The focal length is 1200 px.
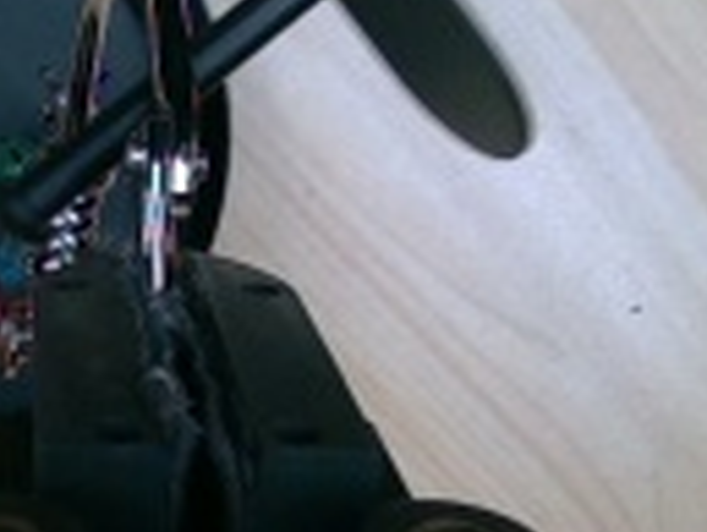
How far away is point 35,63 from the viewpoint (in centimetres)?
29.0

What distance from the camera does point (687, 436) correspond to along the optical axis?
0.360 metres

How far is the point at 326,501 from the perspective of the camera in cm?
8.0

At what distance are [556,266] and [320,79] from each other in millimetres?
82

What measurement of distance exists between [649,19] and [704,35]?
1.6 centimetres

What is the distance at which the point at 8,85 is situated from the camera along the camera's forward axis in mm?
288

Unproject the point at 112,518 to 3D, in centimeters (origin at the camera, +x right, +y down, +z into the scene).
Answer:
(-1.6, 1.7, 7.9)

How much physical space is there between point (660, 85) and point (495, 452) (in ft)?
0.350

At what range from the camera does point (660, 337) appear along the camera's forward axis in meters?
0.354

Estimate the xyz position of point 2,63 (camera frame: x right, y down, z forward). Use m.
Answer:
(-0.087, -0.051, 0.287)

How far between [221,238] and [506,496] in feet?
0.355

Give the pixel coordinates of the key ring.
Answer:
(123,68)

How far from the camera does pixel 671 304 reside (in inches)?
13.91

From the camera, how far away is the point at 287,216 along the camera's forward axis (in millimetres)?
318

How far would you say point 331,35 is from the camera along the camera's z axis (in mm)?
316
